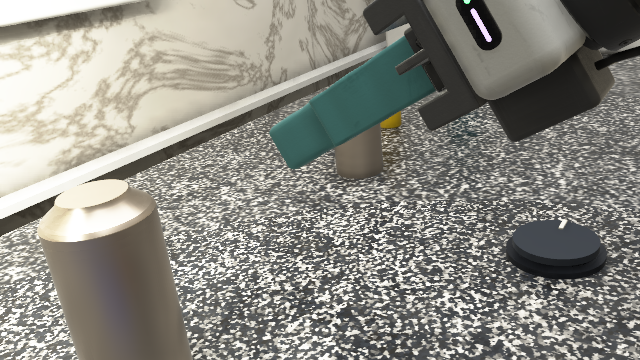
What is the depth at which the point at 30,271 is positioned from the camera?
0.752 metres

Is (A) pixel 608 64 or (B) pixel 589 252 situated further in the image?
(B) pixel 589 252

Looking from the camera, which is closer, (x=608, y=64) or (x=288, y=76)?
(x=608, y=64)

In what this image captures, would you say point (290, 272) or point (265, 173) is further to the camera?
point (265, 173)

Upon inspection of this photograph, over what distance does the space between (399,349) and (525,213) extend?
31.0 cm

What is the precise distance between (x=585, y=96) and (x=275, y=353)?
418 millimetres

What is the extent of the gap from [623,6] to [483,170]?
0.739 meters

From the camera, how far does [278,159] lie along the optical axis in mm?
1042

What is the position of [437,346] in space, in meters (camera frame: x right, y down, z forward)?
(0.107, 0.151, 0.534)

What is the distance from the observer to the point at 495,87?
0.177 metres

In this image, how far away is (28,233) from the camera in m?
0.862

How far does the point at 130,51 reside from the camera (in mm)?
1154

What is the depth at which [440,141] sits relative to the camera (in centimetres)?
103.8

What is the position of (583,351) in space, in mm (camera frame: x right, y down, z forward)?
(227, 148, 507)

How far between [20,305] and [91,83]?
1.746 feet

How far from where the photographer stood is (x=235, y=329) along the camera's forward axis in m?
0.590

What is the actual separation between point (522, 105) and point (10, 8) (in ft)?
2.960

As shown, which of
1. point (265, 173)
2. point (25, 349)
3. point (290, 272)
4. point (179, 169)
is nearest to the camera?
point (25, 349)

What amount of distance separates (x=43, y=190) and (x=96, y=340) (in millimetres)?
598

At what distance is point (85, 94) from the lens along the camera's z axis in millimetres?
1085

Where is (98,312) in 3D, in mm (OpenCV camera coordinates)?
(-171, 102, 455)

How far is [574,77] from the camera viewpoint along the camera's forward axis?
20.1cm

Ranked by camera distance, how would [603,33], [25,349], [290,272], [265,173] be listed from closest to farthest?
[603,33], [25,349], [290,272], [265,173]
